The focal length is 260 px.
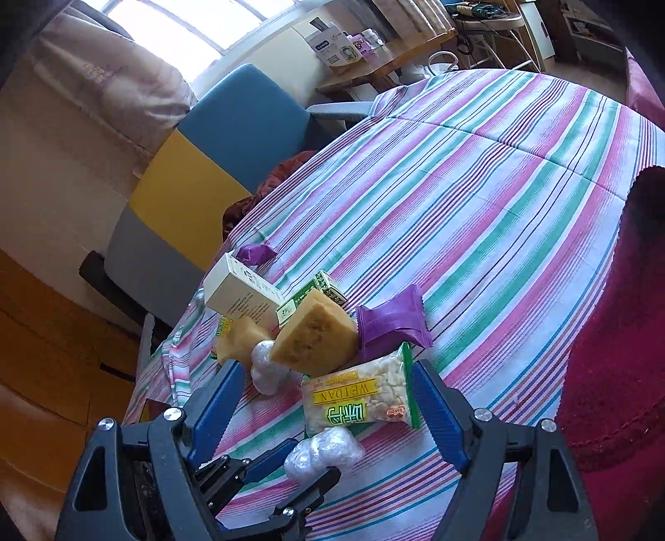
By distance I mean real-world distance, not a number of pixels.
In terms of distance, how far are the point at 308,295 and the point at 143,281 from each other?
3.615ft

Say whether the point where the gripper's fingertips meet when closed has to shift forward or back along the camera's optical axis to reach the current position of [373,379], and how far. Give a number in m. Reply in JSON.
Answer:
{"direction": "forward", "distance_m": 0.041}

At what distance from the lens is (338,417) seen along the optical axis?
17.5cm

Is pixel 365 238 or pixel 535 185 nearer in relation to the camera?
pixel 535 185

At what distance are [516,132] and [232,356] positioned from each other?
0.444 metres

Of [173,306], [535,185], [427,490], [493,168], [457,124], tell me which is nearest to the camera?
[427,490]

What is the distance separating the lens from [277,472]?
0.208 meters

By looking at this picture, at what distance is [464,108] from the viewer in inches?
11.30

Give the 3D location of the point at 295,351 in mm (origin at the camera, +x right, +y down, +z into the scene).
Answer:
(-28, 54, 219)

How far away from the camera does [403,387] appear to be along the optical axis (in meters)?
0.157

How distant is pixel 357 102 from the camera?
57.2 cm

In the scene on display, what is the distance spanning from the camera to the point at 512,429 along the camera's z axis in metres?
0.061

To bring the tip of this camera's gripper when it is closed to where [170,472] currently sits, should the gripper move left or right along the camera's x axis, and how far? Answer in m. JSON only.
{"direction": "left", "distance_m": 0.043}

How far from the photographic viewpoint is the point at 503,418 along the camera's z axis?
0.406ft

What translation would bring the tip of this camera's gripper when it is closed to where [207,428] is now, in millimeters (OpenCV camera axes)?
(-43, 11, -57)

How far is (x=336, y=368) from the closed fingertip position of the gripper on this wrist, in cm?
10.5

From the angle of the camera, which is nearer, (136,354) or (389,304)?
(389,304)

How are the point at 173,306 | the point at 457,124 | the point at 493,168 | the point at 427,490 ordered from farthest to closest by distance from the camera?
the point at 173,306, the point at 457,124, the point at 493,168, the point at 427,490

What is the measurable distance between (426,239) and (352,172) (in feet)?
0.677

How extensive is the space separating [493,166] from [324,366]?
280mm

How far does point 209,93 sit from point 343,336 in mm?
1040

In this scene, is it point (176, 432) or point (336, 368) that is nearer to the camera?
point (176, 432)

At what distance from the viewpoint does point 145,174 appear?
75.6cm

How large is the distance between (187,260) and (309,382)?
0.960 metres

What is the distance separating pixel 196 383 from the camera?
0.381 meters

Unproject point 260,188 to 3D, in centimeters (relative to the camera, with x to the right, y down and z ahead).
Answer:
(-18.5, -28.5, 65.5)

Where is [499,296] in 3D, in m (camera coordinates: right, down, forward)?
(0.134, 0.004, 0.166)
